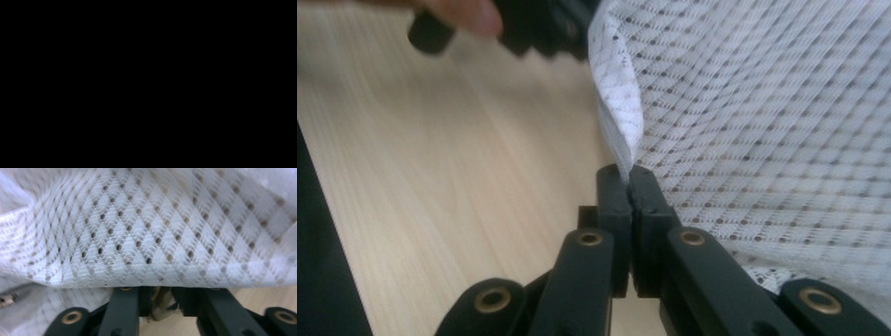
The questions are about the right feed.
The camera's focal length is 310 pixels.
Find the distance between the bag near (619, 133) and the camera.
About 10.8 cm.
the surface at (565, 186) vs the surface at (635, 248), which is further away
The more distant is the surface at (565, 186).
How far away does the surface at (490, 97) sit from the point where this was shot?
Estimated at 20.6 cm.
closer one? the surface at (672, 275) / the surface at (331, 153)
The surface at (672, 275) is closer.
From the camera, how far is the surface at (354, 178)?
18.4 cm or so.
